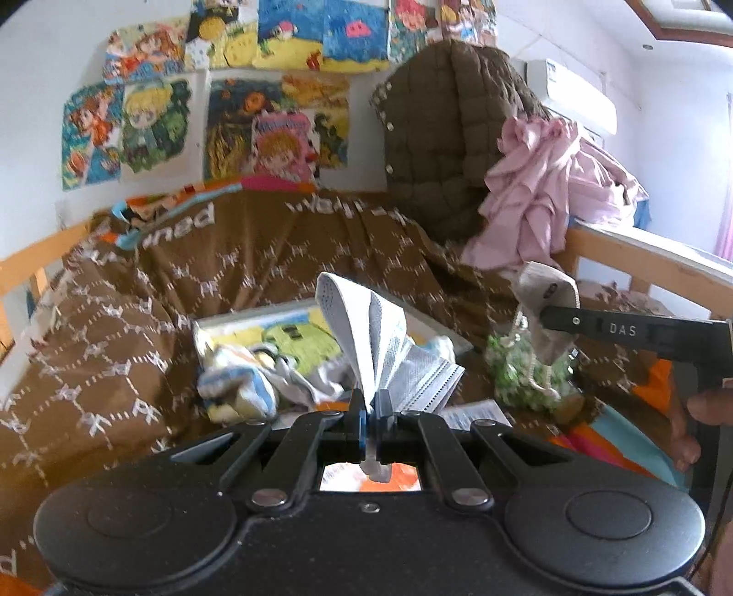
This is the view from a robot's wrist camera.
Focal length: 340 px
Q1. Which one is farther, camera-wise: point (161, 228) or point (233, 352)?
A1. Point (161, 228).

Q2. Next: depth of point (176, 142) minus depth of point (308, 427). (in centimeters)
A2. Approximately 83.2 centimetres.

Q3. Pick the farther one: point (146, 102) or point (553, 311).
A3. Point (146, 102).

